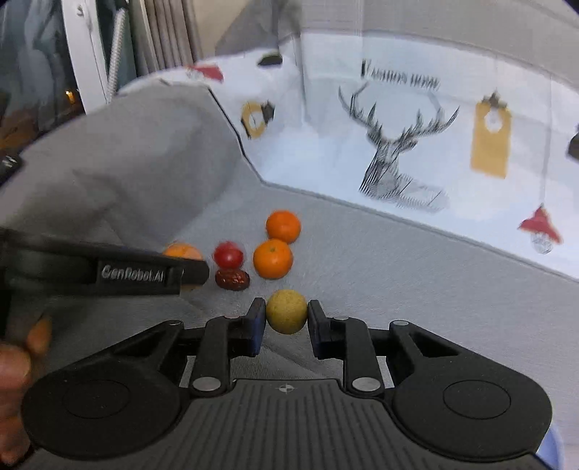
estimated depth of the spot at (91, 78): 0.632 m
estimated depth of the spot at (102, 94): 0.697 m
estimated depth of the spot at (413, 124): 0.344 m
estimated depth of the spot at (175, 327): 0.088 m
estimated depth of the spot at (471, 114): 0.293 m
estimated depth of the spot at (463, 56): 0.265 m
